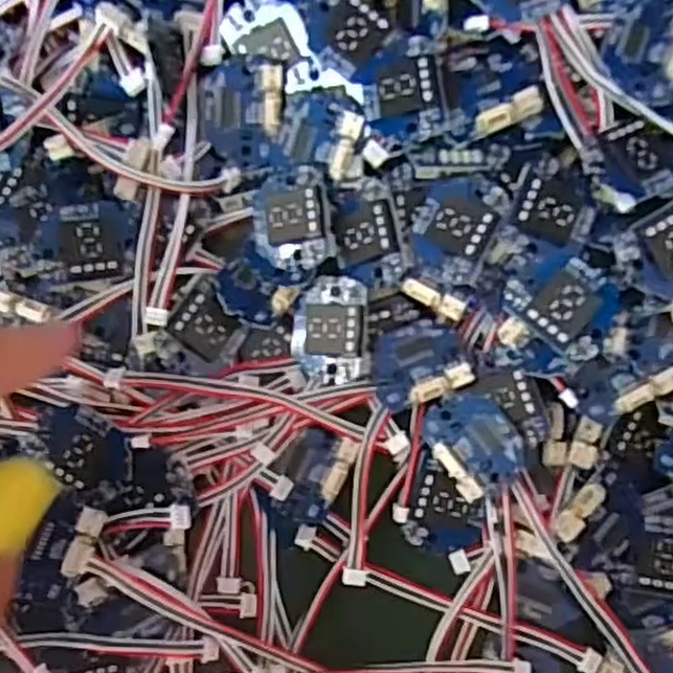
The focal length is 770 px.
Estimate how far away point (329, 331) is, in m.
0.21
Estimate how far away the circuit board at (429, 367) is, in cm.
21.8
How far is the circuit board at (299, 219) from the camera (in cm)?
21.4
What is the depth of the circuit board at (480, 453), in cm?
21.3
